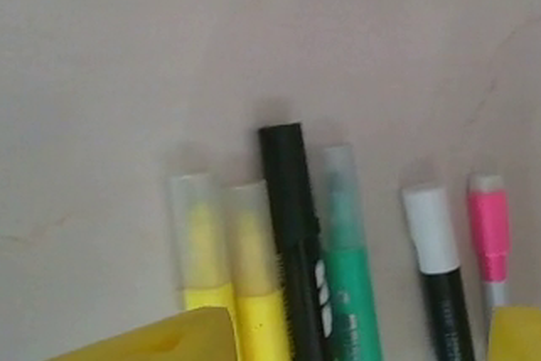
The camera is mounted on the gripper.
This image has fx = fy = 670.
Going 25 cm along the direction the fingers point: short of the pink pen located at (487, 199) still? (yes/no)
no
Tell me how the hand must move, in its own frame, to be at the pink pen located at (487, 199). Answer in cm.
right 5.0, then down 7.5, then forward 14.3
